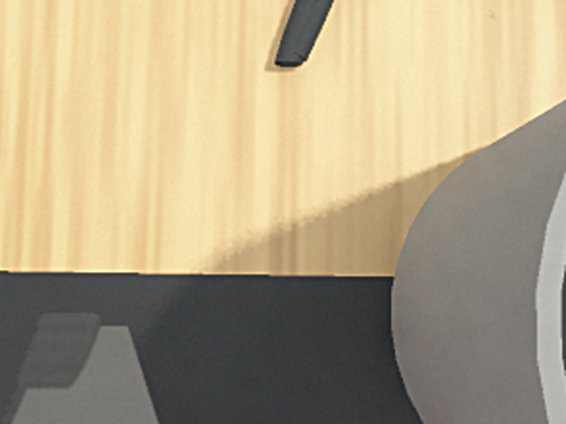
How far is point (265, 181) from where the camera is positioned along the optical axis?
0.226 meters

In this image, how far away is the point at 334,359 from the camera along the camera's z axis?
0.732ft

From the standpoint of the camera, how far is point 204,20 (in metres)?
0.228

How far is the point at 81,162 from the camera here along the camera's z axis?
0.735ft

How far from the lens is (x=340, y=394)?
223mm

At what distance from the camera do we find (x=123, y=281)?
0.223 m

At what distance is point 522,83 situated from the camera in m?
0.230

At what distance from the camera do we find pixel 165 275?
223mm

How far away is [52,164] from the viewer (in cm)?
22.4
